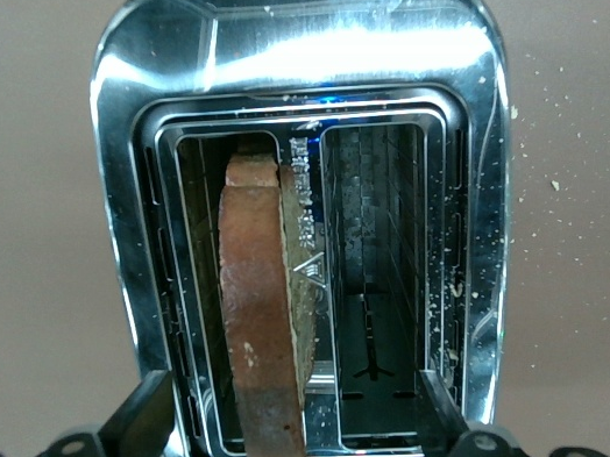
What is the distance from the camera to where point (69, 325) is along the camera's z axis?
399 mm

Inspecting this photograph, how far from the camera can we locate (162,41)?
14.8cm

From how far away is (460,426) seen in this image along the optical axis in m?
0.117

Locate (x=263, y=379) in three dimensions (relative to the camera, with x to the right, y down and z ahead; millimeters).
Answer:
(-12, 43, 131)

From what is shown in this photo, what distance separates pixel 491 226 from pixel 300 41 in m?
0.094

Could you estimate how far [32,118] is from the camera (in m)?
0.343

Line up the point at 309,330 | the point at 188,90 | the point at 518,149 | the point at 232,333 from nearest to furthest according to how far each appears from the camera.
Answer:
the point at 232,333, the point at 188,90, the point at 309,330, the point at 518,149

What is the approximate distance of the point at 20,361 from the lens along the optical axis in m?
0.414

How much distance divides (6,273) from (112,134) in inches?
11.81

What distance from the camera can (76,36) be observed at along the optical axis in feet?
1.059

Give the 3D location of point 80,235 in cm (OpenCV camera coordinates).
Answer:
(-18.1, 0.5, 37.1)

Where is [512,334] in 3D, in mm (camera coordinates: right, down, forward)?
(176, 90, 376)

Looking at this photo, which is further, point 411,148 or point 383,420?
point 383,420

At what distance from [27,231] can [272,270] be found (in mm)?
327

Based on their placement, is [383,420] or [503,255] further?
[383,420]

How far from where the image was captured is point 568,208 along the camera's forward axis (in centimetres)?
34.0

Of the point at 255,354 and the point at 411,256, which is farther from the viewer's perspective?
the point at 411,256

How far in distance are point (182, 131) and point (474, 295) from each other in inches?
4.89

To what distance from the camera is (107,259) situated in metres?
0.376

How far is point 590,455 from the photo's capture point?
0.097 meters

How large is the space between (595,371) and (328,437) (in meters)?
0.307

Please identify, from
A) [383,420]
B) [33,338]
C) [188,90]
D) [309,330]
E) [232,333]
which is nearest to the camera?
[232,333]

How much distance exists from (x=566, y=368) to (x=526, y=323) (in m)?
0.058
